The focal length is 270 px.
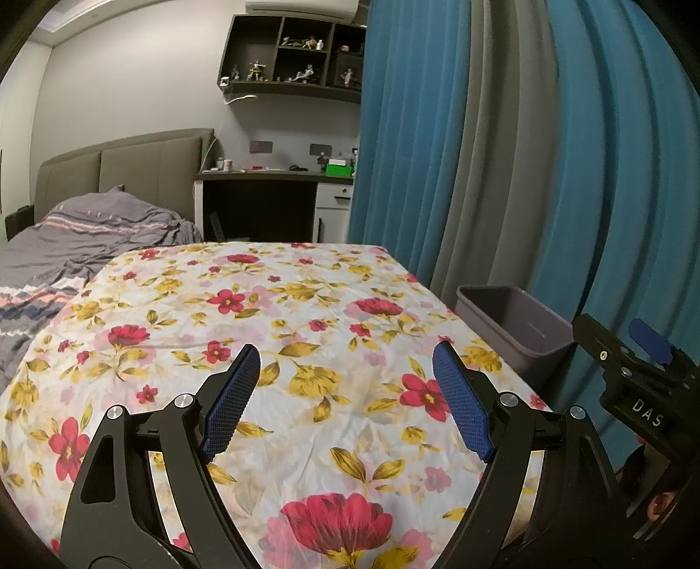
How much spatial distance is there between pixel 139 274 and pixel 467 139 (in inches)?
34.56

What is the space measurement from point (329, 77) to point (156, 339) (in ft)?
6.160

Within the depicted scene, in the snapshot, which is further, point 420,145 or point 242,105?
point 242,105

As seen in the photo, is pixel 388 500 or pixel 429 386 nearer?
pixel 388 500

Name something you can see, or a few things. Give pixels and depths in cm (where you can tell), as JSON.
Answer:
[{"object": "grey-purple waste bin", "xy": [539, 347]}, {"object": "desk", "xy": [270, 174], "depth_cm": 138.1}, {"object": "floral-cloth table", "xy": [306, 314], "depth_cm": 43.1}]

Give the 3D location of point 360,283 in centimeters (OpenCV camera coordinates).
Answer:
(2.9, 1.1, 56.7)

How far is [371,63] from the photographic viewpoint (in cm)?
118.3

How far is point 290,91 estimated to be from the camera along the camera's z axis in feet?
5.005

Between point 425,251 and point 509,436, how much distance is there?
0.777m

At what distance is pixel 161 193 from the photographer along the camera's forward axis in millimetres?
1376

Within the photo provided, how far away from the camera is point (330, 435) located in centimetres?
23.2

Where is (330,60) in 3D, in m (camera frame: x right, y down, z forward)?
(-0.114, -1.501, 1.378)

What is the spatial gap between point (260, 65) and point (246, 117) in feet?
1.407

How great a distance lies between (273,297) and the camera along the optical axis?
467 mm

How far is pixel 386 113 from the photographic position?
1.061 meters

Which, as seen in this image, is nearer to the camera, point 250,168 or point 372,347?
point 372,347

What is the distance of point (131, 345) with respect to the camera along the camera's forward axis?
278 millimetres

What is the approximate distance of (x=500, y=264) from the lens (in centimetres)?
58.7
